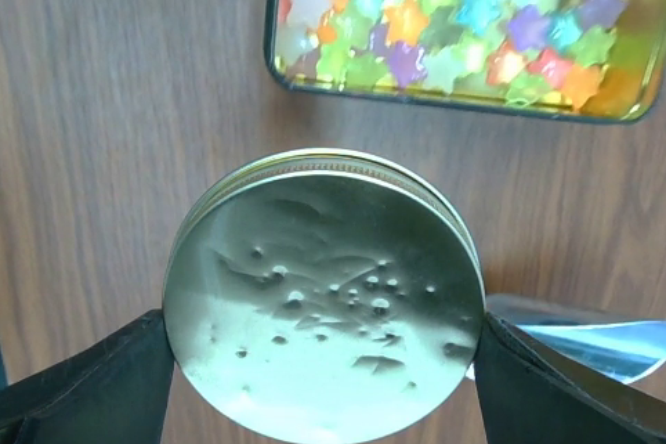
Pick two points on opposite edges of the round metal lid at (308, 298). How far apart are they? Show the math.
Real size ≈ 8.0 cm
Endpoints: (165, 298), (482, 298)
Size in pixels = 482 - 165 = 317 px
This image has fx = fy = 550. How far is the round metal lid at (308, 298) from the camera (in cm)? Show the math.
Depth = focal length · real size / size in pixels = 550 · 8.0 / 317 = 13.9 cm
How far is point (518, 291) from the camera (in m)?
0.332
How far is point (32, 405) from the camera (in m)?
0.083
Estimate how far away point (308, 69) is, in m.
0.250
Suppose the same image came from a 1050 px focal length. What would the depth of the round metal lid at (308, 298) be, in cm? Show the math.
Depth = focal length · real size / size in pixels = 1050 · 8.0 / 317 = 26.5 cm
